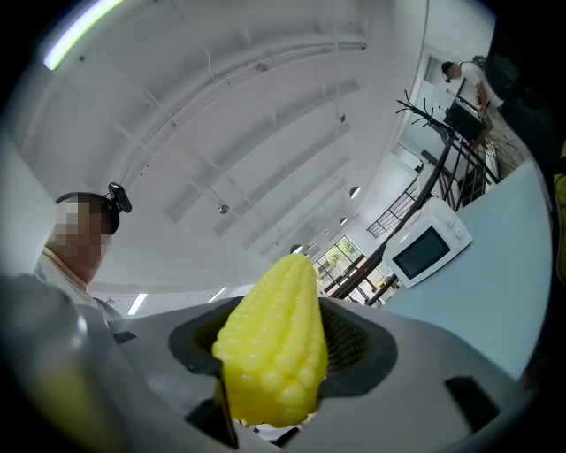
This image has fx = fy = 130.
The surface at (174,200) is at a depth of 1.97 meters.
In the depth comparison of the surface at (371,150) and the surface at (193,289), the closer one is the surface at (193,289).
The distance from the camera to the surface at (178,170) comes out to 1.67 meters.
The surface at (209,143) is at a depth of 1.73 meters.
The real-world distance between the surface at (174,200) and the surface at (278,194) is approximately 2.68 meters.
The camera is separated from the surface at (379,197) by 4.95 meters.
